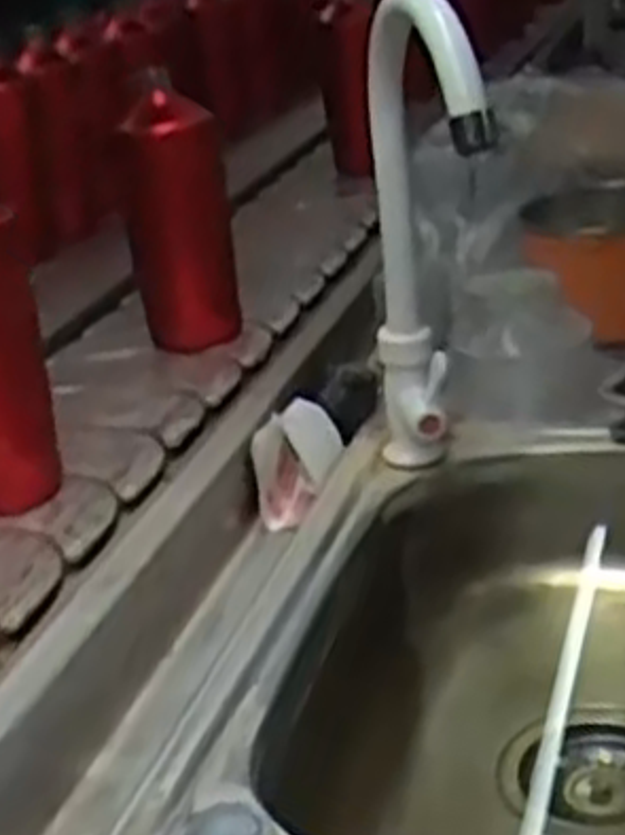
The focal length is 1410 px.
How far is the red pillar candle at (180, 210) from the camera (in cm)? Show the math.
Opposite edges: (159, 70), (194, 353)
True span ≈ 23.0 cm
Span in the image = √((194 − 159)² + (353 − 70)²) = 285 px
Depth = focal length × true span ÷ span in the image = 1410 × 23.0 ÷ 285 = 113.8 cm
